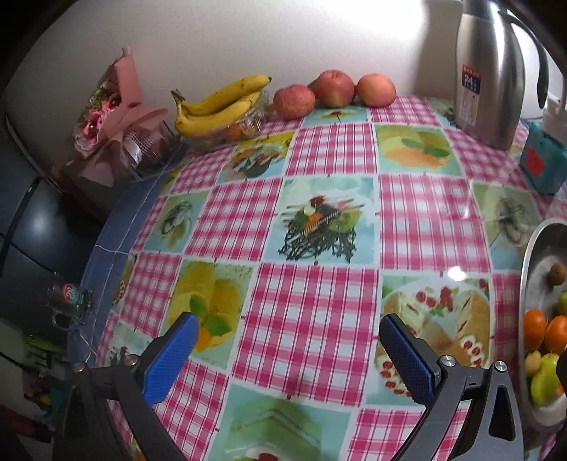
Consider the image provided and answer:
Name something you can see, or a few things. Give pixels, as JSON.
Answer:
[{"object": "pink bouquet", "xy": [106, 117]}, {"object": "bowl", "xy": [538, 248]}]

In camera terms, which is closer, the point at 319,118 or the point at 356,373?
the point at 356,373

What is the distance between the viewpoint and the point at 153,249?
0.312 metres

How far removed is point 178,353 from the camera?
0.265 ft

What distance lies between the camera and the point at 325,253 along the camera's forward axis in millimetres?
212

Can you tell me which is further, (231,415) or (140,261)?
(140,261)

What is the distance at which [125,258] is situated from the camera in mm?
338

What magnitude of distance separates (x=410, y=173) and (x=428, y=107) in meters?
0.212

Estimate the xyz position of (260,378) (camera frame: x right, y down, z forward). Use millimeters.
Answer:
(-25, 118, 172)

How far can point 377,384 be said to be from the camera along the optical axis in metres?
0.140

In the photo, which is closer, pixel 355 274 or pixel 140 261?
pixel 355 274

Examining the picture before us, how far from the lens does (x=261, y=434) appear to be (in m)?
0.142

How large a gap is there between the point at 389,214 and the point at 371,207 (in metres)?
0.022

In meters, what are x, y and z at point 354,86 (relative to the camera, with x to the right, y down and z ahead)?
(0.124, -0.301, 0.305)

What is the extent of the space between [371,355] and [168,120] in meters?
0.681

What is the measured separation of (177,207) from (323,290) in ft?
0.960

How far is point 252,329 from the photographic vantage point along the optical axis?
7.85 inches

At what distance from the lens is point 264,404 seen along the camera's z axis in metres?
0.159
